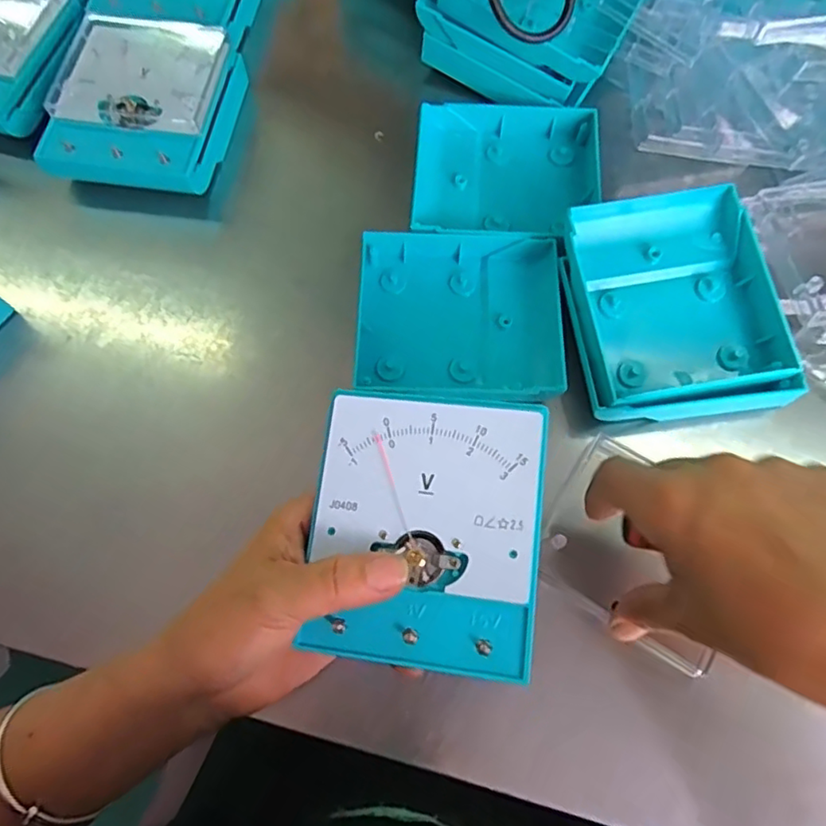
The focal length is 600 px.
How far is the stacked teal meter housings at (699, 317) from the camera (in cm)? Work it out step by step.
Edge pixels: (660, 194), (696, 417)
Real size ~ 12.6 cm
Size in pixels = sqrt((696 - 660)**2 + (417 - 194)**2) = 226 px
Depth = focal length * real size / size in pixels = 600 * 12.6 / 226 = 33.5 cm
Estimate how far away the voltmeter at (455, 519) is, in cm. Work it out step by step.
Edge pixels: (444, 402), (415, 669)
Real size ~ 11.4 cm
Size in pixels = sqrt((444 - 415)**2 + (669 - 402)**2) = 269 px
Depth = focal length * real size / size in pixels = 600 * 11.4 / 269 = 25.4 cm
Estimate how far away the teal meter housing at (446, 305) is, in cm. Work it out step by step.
Edge pixels: (357, 316), (562, 316)
Real size ~ 11.9 cm
Size in pixels = 562 - 357 = 205 px
Depth = focal length * real size / size in pixels = 600 * 11.9 / 205 = 34.8 cm
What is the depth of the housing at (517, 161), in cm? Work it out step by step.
Edge pixels: (415, 169), (600, 169)
Real size ~ 12.0 cm
Size in pixels = 600 - 415 = 185 px
Depth = focal length * real size / size in pixels = 600 * 12.0 / 185 = 38.9 cm
